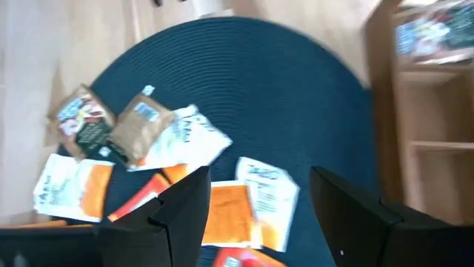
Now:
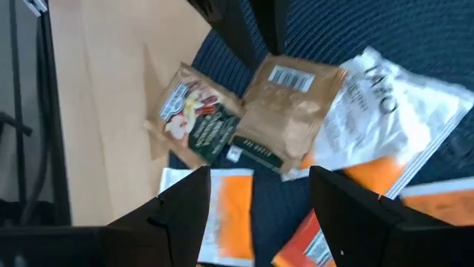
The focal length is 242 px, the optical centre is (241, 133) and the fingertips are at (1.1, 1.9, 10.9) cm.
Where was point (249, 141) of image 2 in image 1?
[113, 145]
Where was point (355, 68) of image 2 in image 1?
[180, 114]
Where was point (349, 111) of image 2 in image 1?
[170, 137]
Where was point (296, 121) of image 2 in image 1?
[142, 137]
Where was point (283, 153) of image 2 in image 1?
[130, 155]
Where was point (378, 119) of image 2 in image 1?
[182, 144]
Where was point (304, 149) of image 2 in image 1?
[142, 154]
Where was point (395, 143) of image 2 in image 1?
[188, 158]
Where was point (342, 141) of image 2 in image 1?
[163, 153]
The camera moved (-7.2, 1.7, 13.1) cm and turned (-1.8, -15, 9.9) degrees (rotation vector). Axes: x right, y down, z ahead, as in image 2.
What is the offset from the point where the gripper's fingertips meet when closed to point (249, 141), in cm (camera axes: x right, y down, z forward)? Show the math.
In image 1: (113, 145)
Lens distortion: small
Corrected for the turn = (113, 145) rotated by (1.8, 15, -9.9) degrees = (188, 151)
Parallax in x = 188 - 249 = -61 px
Pixels from centre = 188 - 241 = -53 px
Depth = (focal length · move right - pixels from centre · move ahead) / parallax = (242 · (-7.2) - (-53) · 13.1) / (-61) = (-1742.4 - (-694.3)) / (-61) = -1048.1 / (-61) = 17.2 cm
Right of the camera = (x - centre x) · depth / focal length = (249 - 241) · 17.2 / 242 = 0.6 cm
Down from the camera = (y - centre y) · depth / focal length = (141 - 133) · 17.2 / 242 = 0.6 cm
From the fingertips = (right, down, depth) - fingertips = (0.6, 0.6, 17.2) - (1.1, 1.9, 10.9) = (-0.5, -1.3, 6.3) cm
Between the fingers? no
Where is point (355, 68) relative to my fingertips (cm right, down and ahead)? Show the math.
In image 1: (180, 114)
Lens distortion: small
Corrected for the turn = (180, 114) rotated by (1.8, 15, -9.9) degrees = (241, 112)
Parallax in x = 241 - 355 = -114 px
Pixels from centre = 241 - 241 = 0 px
Depth = (focal length · move right - pixels from centre · move ahead) / parallax = (242 · (-7.2) - 0 · 13.1) / (-114) = (-1742.4 - 0) / (-114) = -1742.4 / (-114) = 15.3 cm
Right of the camera = (x - centre x) · depth / focal length = (355 - 241) · 15.3 / 242 = 7.2 cm
Down from the camera = (y - centre y) · depth / focal length = (68 - 133) · 15.3 / 242 = -4.1 cm
From the fingertips = (right, down, depth) - fingertips = (7.2, -4.1, 15.3) - (1.1, 1.9, 10.9) = (6.1, -6.0, 4.4) cm
Between the fingers? no
